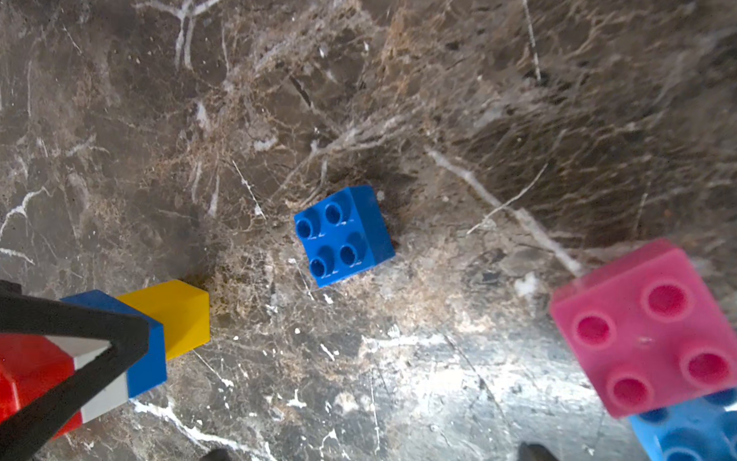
distance camera to the surface at (29, 392): 13.8 cm.
distance camera to the surface at (236, 141): 19.4 cm.
distance camera to the surface at (447, 90): 13.7 cm.
distance camera to the surface at (150, 441): 29.1 cm.
distance camera to the surface at (165, 144): 22.2 cm.
distance camera to the surface at (307, 290): 18.4 cm.
range to the surface at (535, 166): 12.6 cm.
